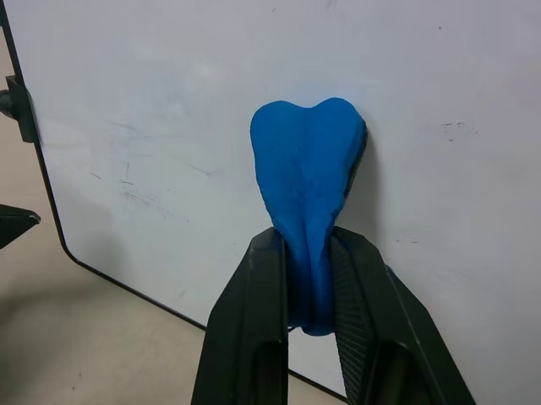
the point at [522, 139] vs the point at [218, 327] depth delta (millimetres):
24
the eraser at [309, 180] to the point at [202, 75] dist (millimetres):
57
measured depth of the eraser at [309, 180] (millimetres):
97
nearest to cam (the point at [492, 267]|the point at [102, 225]):
point at [492, 267]
the point at [475, 288] / the point at [522, 139] distance (millimetres):
55
camera depth of the point at [475, 288] (millimetres):
116
